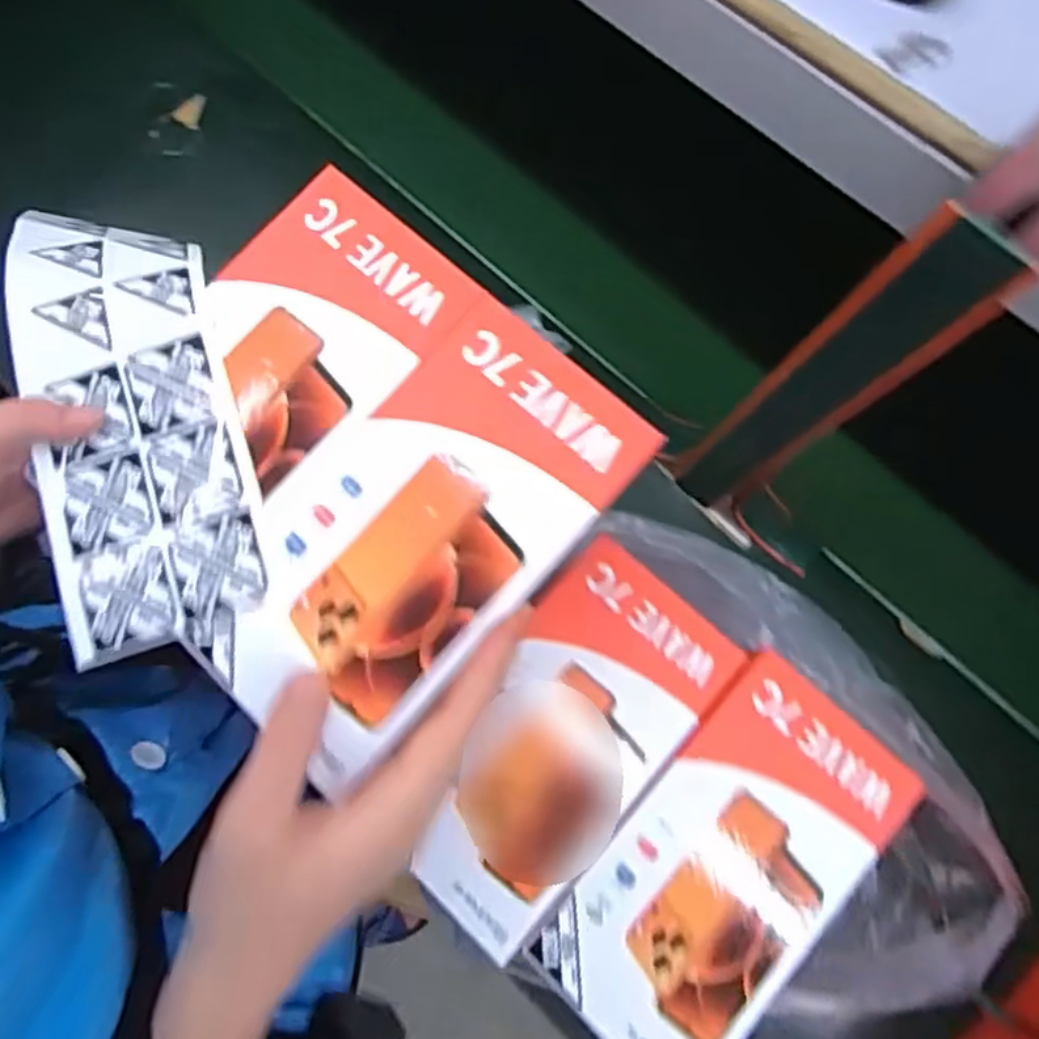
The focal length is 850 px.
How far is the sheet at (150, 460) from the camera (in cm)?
34.9
